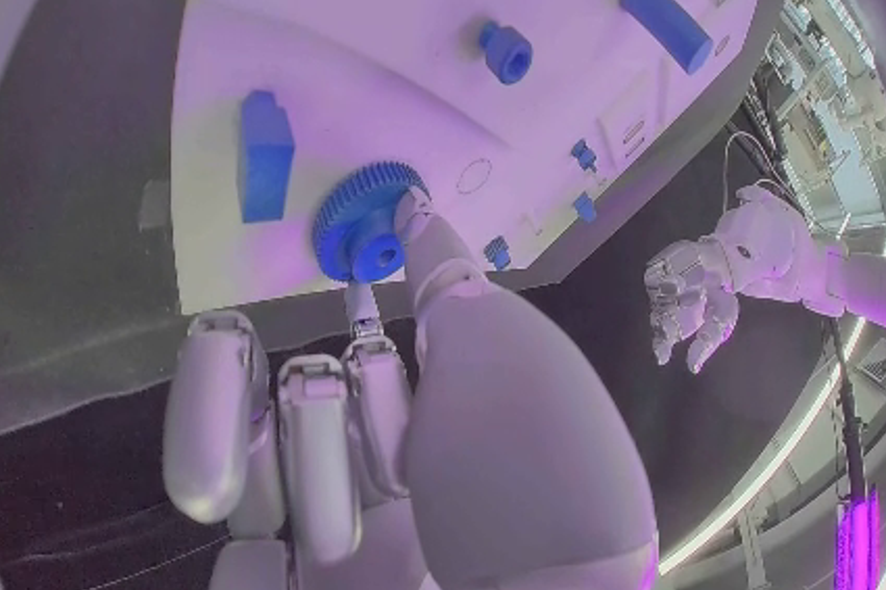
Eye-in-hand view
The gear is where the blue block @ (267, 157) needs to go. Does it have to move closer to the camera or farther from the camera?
farther
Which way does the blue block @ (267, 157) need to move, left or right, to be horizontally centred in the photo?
right
